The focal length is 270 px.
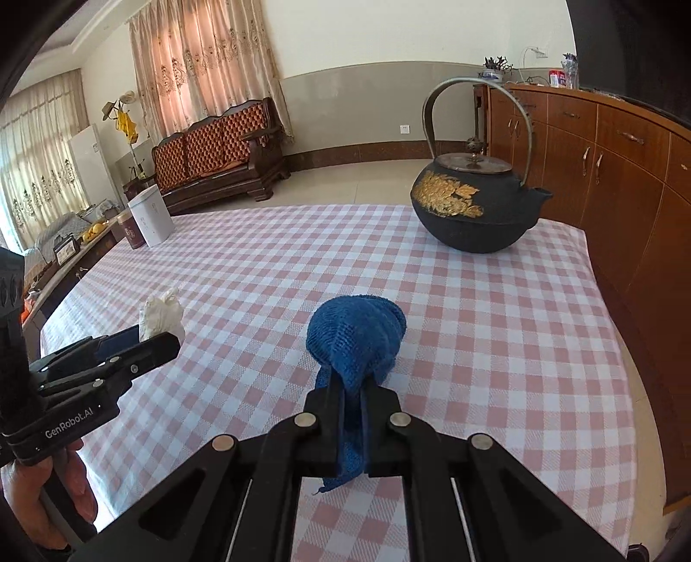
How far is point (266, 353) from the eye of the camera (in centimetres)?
21.6

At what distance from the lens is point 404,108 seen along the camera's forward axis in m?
1.87

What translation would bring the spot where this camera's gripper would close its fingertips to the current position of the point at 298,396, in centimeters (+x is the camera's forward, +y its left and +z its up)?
(5.2, 3.8, -3.5)

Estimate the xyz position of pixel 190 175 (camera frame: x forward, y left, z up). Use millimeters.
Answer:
(2187, 1640, 1269)

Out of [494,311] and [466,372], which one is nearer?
[466,372]

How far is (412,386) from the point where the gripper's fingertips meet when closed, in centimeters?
6.6

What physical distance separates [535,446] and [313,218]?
0.40m

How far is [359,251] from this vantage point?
1.014ft

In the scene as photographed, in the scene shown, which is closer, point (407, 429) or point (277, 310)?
point (407, 429)

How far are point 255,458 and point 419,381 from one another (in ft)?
0.45

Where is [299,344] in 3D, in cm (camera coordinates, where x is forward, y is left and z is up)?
(21.9, 4.2, -3.9)

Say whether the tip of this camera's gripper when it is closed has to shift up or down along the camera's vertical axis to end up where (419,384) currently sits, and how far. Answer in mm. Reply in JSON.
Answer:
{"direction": "down", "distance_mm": 23}

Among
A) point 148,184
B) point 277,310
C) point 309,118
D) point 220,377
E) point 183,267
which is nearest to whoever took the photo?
point 220,377

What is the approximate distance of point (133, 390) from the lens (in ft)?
0.65

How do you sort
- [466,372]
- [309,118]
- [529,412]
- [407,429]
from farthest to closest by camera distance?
[309,118]
[466,372]
[529,412]
[407,429]

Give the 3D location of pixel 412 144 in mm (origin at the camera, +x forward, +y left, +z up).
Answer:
(2093, -582, 1409)

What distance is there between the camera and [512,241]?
0.786 ft

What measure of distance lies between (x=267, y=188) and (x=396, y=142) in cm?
123.6

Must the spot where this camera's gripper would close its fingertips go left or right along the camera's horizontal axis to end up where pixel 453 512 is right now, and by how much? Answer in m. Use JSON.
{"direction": "right", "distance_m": 0.021}

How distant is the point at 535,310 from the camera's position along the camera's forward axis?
197 millimetres

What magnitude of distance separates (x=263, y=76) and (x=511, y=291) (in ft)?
8.67

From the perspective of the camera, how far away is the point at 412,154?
7.099 ft

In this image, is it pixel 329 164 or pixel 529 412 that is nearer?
pixel 529 412

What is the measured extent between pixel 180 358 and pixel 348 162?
97.44 inches

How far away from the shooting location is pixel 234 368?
0.684 ft

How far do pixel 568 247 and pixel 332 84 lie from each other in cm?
240.3

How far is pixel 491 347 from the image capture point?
18.1 centimetres
